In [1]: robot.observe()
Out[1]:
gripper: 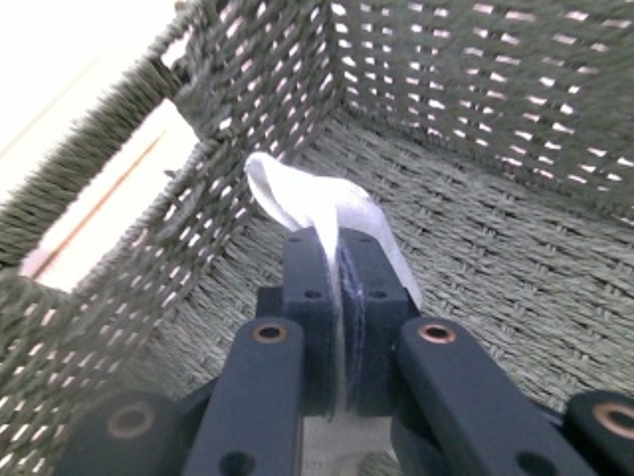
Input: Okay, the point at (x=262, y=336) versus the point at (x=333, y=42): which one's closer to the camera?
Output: point at (x=262, y=336)
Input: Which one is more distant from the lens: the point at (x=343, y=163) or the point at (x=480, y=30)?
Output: point at (x=343, y=163)
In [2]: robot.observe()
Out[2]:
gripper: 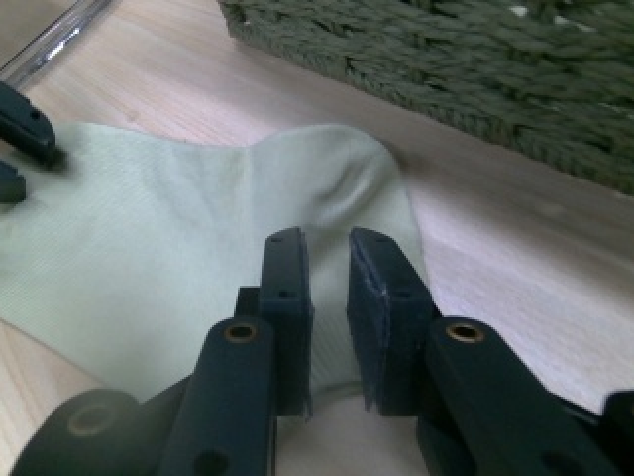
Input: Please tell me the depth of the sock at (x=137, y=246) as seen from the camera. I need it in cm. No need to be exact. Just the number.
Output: 14
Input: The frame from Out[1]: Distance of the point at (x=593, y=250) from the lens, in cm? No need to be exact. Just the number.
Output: 19
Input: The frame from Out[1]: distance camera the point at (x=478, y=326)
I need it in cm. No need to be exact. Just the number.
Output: 19
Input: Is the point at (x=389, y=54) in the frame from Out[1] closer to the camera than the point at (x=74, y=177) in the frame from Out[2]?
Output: no
